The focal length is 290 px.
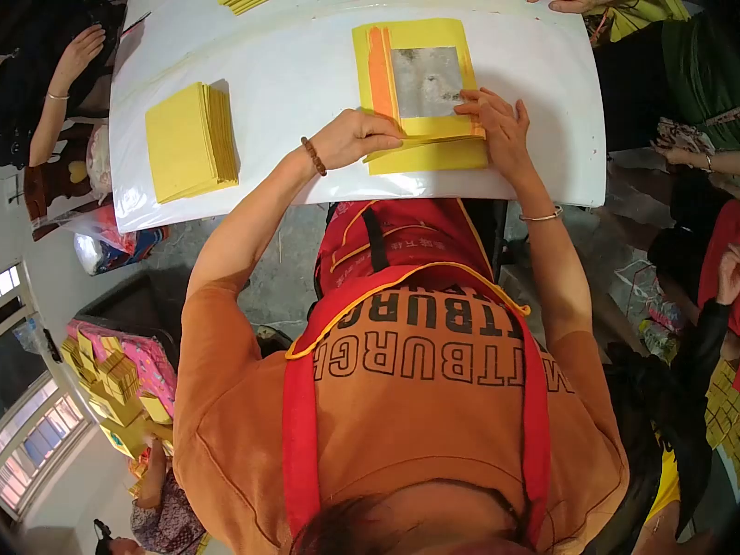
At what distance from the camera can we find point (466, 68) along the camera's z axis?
29.2 centimetres

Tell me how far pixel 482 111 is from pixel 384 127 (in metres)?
0.119

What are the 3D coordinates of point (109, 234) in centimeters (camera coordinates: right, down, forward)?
(-111.2, -19.2, 81.8)

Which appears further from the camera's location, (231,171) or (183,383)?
(231,171)

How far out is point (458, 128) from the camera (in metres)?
0.315

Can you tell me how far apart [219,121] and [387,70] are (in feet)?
0.860

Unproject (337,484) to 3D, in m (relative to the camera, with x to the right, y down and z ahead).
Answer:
(-0.018, 0.116, 0.129)

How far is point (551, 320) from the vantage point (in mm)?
298

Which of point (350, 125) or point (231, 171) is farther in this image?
point (231, 171)

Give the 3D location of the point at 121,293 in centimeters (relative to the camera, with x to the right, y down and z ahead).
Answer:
(-172.5, 10.6, 140.9)

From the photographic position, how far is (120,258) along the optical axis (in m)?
1.364

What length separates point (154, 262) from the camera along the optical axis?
5.477 feet

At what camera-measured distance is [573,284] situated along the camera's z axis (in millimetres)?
282

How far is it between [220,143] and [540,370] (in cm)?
47.6

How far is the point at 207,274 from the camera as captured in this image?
28.4 cm

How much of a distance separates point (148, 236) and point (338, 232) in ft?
4.722

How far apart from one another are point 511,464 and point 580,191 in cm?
40.0

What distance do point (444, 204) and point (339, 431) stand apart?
41.3 cm

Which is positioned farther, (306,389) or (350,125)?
(350,125)

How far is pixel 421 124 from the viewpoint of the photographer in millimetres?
329

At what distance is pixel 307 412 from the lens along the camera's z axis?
168mm

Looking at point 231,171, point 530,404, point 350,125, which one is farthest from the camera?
point 231,171

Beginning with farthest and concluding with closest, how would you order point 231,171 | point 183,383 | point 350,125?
point 231,171, point 350,125, point 183,383
